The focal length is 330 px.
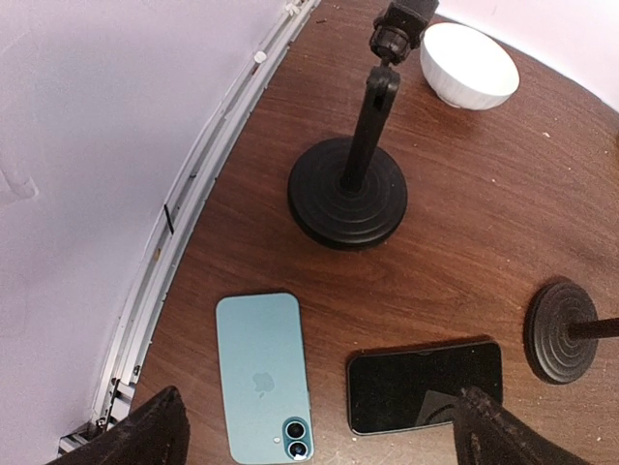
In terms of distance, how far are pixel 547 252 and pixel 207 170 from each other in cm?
37.8

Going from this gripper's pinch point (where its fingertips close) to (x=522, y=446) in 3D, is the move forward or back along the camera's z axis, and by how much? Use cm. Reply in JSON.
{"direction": "back", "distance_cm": 3.7}

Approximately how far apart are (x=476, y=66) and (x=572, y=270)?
0.871ft

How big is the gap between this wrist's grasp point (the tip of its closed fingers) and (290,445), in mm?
181

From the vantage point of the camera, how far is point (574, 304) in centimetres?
26.8

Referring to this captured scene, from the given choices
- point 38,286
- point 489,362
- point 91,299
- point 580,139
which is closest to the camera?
point 38,286

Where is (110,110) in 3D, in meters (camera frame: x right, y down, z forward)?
(-0.155, -0.098, 0.196)

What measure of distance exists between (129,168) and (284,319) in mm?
188

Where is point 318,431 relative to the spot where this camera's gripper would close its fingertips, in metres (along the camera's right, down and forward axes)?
(-0.001, 0.107, 0.151)

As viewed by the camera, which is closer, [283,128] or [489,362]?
[489,362]

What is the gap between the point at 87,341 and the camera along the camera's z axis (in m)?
0.24

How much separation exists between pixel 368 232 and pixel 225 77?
26.3 centimetres

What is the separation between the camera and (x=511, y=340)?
273mm

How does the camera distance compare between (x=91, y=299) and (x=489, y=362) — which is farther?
(x=489, y=362)

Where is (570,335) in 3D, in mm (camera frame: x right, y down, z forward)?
(257, 95, 255)

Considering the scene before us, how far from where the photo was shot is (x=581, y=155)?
34.9 cm

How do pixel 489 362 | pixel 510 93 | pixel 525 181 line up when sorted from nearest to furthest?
pixel 489 362, pixel 510 93, pixel 525 181

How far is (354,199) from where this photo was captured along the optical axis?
28.5cm

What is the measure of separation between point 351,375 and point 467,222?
0.613 feet

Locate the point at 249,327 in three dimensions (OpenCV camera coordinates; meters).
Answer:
(-0.058, 0.071, 0.260)

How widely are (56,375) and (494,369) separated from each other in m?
0.39

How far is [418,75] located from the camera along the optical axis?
36.1cm

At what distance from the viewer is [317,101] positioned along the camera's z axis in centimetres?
33.8

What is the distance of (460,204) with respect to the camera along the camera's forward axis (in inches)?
12.24

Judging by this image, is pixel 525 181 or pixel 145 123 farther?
pixel 525 181

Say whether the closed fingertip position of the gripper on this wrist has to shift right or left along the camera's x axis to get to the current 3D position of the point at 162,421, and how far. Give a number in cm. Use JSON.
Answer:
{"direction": "left", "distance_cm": 4.6}

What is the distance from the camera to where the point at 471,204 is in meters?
0.31
